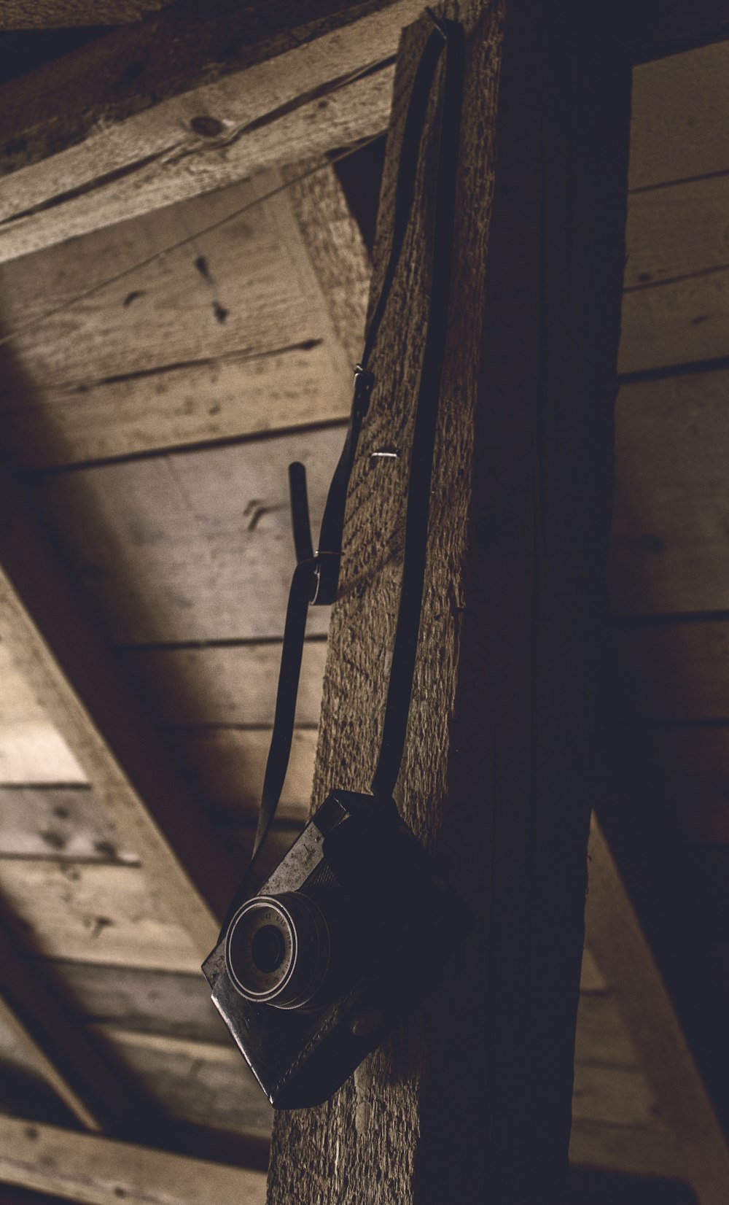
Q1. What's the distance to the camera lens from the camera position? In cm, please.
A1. The depth is 49 cm.

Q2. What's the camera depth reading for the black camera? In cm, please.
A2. Roughly 49 cm from the viewpoint.

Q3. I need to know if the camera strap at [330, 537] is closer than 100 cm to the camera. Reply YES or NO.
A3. YES

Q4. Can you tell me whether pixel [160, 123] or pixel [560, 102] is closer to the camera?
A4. Pixel [560, 102] is nearer.

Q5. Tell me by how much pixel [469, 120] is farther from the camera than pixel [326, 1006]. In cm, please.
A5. Around 12 cm, I think.

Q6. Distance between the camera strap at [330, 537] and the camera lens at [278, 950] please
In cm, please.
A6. Approximately 21 cm.

